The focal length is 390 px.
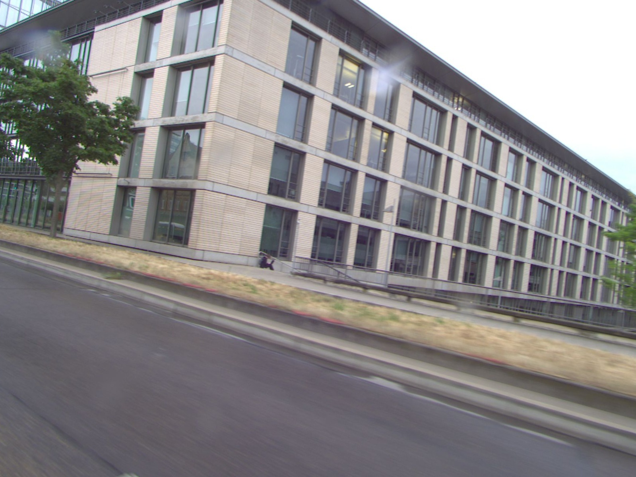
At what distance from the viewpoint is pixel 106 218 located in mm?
26877

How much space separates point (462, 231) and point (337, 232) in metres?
14.6

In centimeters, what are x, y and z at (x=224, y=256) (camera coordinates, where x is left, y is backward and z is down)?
(526, -2251, 97)

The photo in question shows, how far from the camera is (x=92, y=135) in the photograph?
60.0 ft

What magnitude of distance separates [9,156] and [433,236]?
34057mm

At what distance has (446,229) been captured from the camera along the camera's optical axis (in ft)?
112

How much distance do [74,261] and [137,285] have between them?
9.35 ft

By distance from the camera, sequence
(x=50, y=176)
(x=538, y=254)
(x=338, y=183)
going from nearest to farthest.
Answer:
1. (x=50, y=176)
2. (x=338, y=183)
3. (x=538, y=254)

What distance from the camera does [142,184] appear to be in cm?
2502

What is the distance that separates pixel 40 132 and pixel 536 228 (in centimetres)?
4504

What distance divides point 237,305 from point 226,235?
1604cm

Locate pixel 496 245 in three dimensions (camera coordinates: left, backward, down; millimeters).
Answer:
(-18070, -38746, 735)

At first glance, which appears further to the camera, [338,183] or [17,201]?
[17,201]

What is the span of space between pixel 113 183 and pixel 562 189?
48390 millimetres

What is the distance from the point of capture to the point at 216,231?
22223 millimetres

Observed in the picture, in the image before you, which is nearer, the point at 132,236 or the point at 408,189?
the point at 132,236

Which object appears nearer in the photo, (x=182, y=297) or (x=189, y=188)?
(x=182, y=297)

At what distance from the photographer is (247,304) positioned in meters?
6.92

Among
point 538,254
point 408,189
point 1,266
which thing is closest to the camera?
point 1,266

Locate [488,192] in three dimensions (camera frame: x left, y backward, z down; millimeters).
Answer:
(-16993, -38266, -4346)

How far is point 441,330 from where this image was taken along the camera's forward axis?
7.81 m

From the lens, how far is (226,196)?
885 inches

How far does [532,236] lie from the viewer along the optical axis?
141 feet
